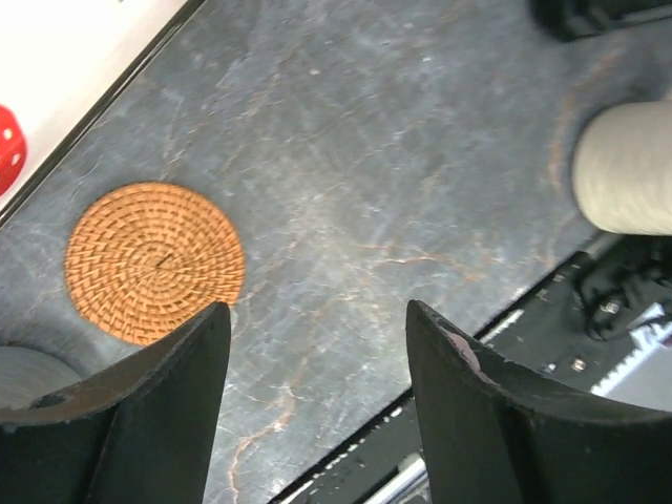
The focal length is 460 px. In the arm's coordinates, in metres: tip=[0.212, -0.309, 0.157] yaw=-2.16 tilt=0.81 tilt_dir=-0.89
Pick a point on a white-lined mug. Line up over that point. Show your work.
White-lined mug: pixel (659, 186)
Where the gripper would land: (248, 257)
Offset right in the image ≈ 0.258 m
Offset up in the image ≈ 0.045 m
Image right, in the arm's axes = (cos(yaw), sin(yaw)) = (cos(-2.16), sin(-2.16)) = (-0.556, -0.831)
Image up, in the arm's axes = (-sin(yaw), cos(yaw)) = (0.831, -0.556)
Move = offset right × image right + offset up × image up = 0.258 × (-0.556, -0.831) + 0.045 × (0.831, -0.556) = (-0.106, -0.239) m
Target = tip + move = (0.212, -0.309) + (-0.106, -0.239) = (0.106, -0.548) m
Distance to move = √((-0.106)² + (-0.239)²) = 0.261 m
Lined up to begin with (within 0.02 m)? 0.261 ≥ 0.02, so no
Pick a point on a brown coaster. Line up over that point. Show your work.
Brown coaster: pixel (155, 254)
Where the gripper would land: (248, 257)
Offset right in the image ≈ -0.055 m
Offset up in the image ≈ 0.005 m
Image right, in the arm's axes = (cos(yaw), sin(yaw)) = (cos(-2.16), sin(-2.16)) = (-0.556, -0.831)
Image up, in the arm's axes = (-sin(yaw), cos(yaw)) = (0.831, -0.556)
Move = offset right × image right + offset up × image up = -0.055 × (-0.556, -0.831) + 0.005 × (0.831, -0.556) = (0.035, 0.043) m
Target = tip + move = (0.212, -0.309) + (0.035, 0.043) = (0.247, -0.266) m
Distance to move = √(0.035² + 0.043²) = 0.055 m
Lined up to begin with (within 0.02 m)? 0.055 ≥ 0.02, so no
